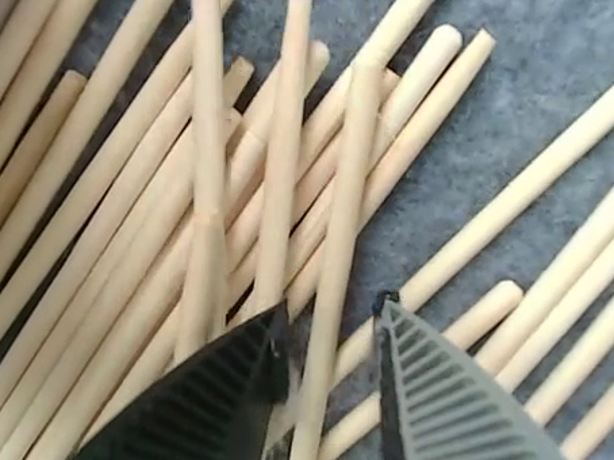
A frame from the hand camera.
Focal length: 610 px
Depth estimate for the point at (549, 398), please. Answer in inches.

5.2 in

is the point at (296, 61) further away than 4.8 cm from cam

yes

